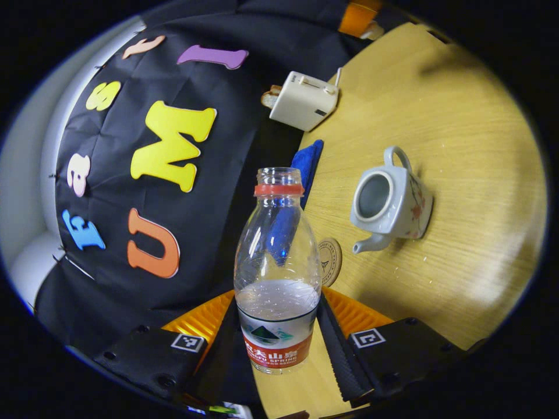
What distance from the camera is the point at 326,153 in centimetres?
45.4

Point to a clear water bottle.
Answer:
[278, 273]

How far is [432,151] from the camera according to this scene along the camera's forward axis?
153mm

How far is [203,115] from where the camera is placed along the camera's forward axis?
55.9 cm

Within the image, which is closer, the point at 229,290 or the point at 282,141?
the point at 282,141

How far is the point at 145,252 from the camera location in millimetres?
642

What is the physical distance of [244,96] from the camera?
0.562 metres

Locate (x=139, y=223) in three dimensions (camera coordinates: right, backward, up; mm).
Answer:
(-592, -624, -62)

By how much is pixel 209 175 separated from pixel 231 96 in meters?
0.348

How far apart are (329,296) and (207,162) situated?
63.3cm

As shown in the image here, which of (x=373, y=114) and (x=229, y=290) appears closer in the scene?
(x=373, y=114)

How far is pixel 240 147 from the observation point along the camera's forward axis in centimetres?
61.4

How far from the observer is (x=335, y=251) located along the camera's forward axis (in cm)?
29.0

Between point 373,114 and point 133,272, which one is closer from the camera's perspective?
point 373,114

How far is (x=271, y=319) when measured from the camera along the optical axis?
0.094m

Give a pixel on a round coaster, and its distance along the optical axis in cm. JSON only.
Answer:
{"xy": [330, 262], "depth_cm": 29.1}

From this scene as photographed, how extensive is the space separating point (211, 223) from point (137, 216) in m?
0.347

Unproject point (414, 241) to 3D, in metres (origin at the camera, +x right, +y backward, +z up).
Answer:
(0.144, -0.158, -0.038)

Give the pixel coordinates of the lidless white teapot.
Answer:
(393,201)

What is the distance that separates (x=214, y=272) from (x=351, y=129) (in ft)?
2.442
